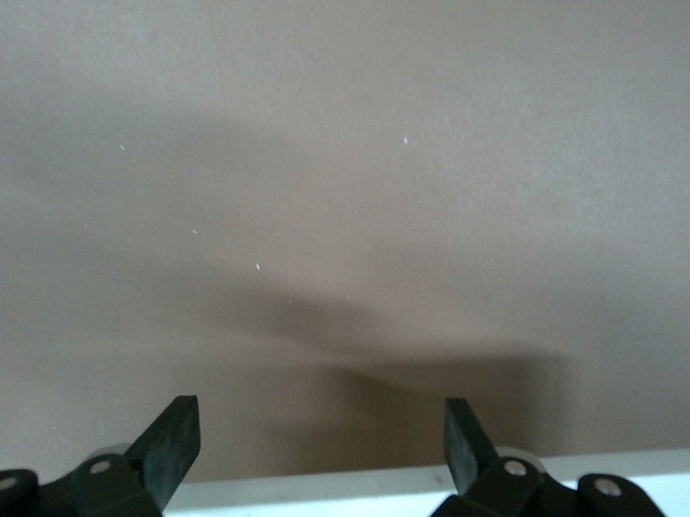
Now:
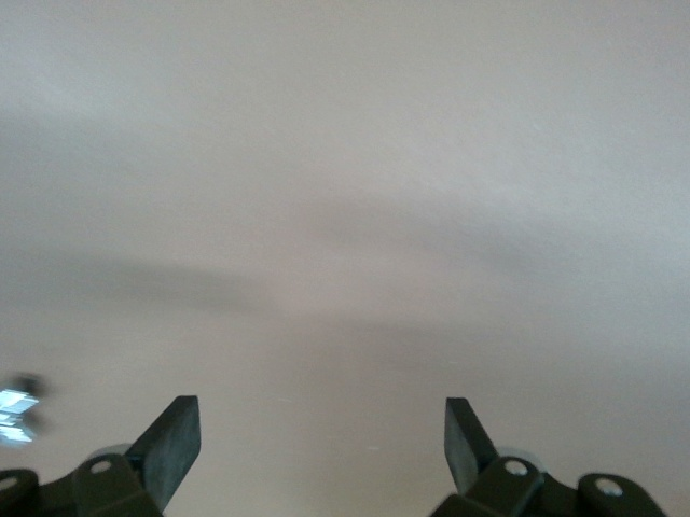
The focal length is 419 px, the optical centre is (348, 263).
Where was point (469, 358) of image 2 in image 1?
[435, 138]
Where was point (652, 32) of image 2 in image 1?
out of view
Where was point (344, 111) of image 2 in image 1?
out of view
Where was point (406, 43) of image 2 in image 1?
out of view
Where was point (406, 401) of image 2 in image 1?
[320, 194]
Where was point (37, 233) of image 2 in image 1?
out of view
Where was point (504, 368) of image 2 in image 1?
[494, 173]
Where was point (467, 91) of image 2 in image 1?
out of view
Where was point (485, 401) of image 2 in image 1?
[454, 227]
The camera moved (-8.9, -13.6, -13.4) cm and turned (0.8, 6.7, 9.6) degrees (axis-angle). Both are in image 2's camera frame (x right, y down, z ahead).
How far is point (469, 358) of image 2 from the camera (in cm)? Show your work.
Same point in image 1: (435, 138)
Lens distortion: small
Without the rotation = (435, 138) rotated by (-0.8, -6.7, -9.6) degrees = (364, 138)
Parallax in y = 138 - 358 = -220 px
Pixels from centre = 138 - 263 = -125 px
Depth = (focal length × move down - pixels from centre × move ahead) / parallax = (419 × (-13.6) - (-125) × (-13.4)) / (-220) = (-5698.4 - 1675) / (-220) = -7373.4 / (-220) = 33.5 cm
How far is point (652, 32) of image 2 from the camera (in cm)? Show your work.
Same point in image 1: out of view, so can't triangulate
Depth ≈ 29.4 cm
